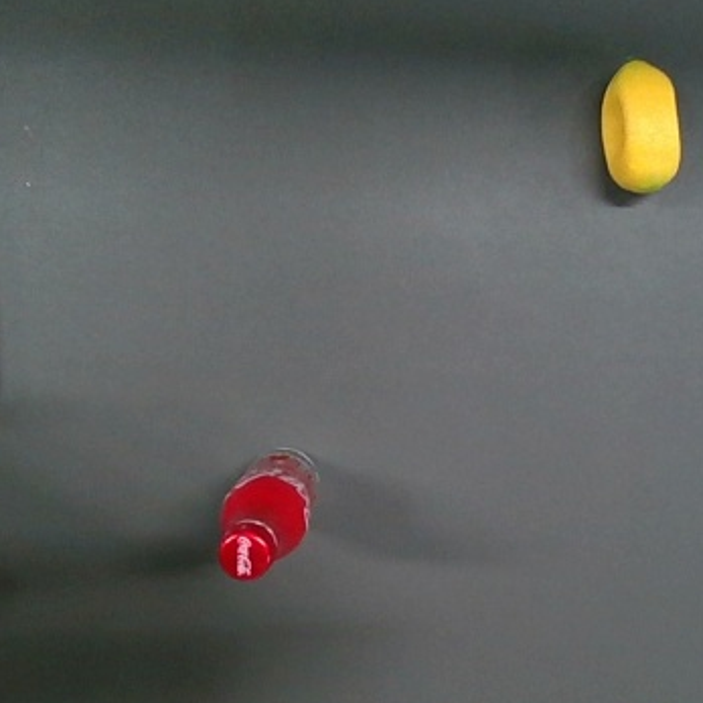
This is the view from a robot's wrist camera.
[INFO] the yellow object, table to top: 5.0cm
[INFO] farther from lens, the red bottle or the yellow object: the yellow object
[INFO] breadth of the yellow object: 5.0cm
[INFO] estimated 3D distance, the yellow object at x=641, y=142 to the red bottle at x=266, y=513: 34.0cm
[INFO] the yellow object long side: 8.5cm
